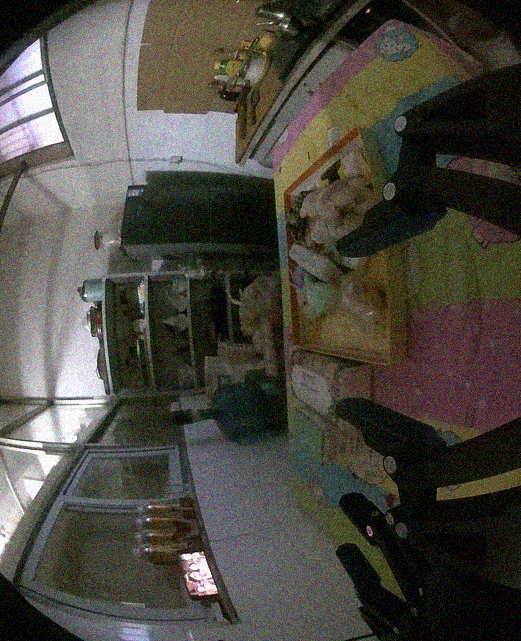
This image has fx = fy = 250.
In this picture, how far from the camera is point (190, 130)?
1.286 metres
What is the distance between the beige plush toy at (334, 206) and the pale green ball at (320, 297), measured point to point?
0.124 metres
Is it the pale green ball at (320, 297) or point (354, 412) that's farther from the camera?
The pale green ball at (320, 297)
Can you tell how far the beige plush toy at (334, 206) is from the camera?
0.253 metres
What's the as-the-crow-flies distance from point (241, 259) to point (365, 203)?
2.110 metres
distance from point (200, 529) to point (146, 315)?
1.691 metres
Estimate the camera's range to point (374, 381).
0.304 metres
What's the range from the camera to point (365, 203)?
0.263 metres
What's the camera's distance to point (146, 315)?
1.797 metres
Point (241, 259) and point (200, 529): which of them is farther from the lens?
Point (241, 259)
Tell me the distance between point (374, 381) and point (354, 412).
0.233 metres
